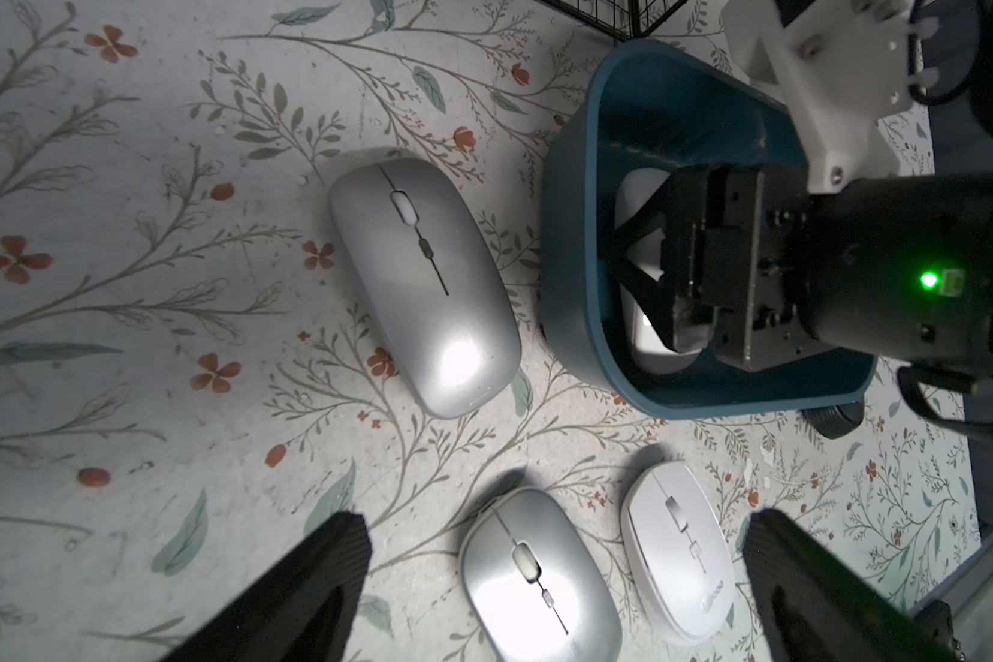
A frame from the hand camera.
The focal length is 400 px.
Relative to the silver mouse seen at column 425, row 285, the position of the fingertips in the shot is lower.
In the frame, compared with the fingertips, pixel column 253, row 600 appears lower.
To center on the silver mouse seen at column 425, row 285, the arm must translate left.
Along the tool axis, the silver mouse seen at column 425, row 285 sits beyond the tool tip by 89 millimetres.
